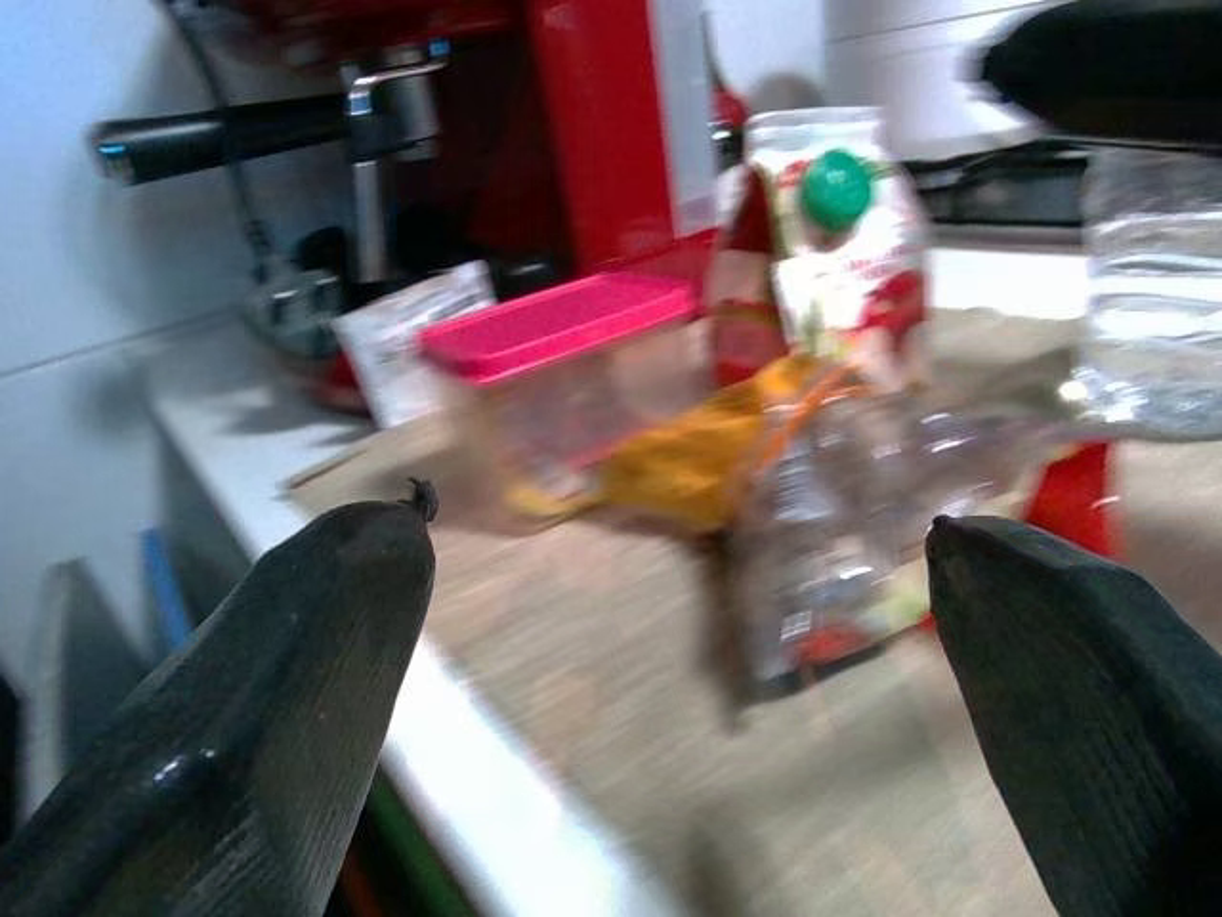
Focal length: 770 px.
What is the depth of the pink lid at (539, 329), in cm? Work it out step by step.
Physical span: about 9.2 cm
Opposite edges: (432, 362), (688, 284)
Span in the image = sqrt((688 - 432)^2 + (362 - 284)^2) = 268 px
Depth = focal length * physical span / span in the image = 770 * 9.2 / 268 = 26.4 cm
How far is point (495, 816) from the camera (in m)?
0.16
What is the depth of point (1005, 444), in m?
0.18
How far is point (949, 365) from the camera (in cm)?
33.0
